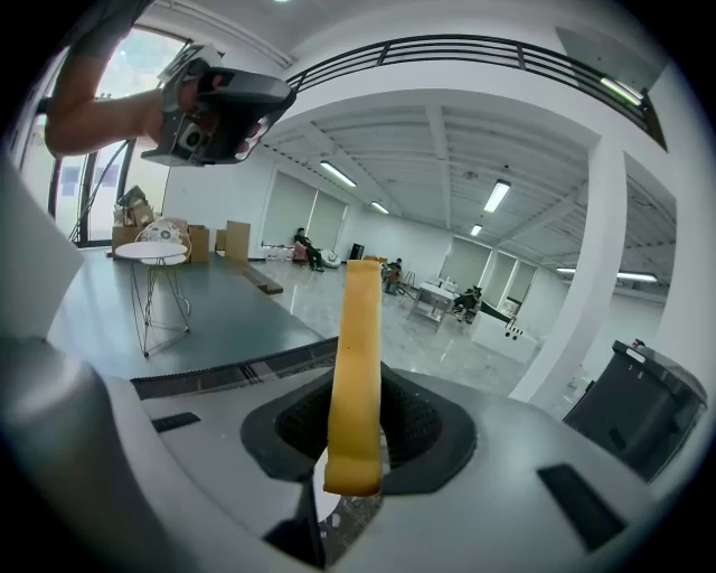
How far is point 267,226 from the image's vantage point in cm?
413.9

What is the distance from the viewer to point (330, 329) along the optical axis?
226.5 cm

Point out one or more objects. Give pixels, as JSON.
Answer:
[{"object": "slice", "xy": [356, 368]}]

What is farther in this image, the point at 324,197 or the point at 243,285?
the point at 324,197

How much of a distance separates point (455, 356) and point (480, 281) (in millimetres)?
4181

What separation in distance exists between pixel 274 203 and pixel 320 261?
2184 mm

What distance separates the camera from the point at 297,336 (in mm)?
1487

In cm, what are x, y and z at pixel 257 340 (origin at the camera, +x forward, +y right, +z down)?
(124.4, -83.4, 45.2)

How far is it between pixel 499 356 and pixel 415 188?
413.1cm

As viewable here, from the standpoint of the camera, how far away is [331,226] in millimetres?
6363

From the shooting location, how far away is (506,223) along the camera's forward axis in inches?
125.52

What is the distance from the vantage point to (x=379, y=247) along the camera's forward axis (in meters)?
6.41

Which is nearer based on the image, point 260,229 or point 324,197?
point 260,229

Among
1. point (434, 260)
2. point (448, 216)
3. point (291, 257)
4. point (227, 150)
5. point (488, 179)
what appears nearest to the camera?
point (227, 150)

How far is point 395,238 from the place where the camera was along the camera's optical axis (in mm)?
6123

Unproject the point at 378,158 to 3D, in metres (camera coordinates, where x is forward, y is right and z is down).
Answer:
(2.687, 0.368, -2.366)

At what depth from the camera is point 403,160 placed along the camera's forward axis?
98.56 inches

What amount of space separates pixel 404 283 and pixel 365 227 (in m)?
2.69
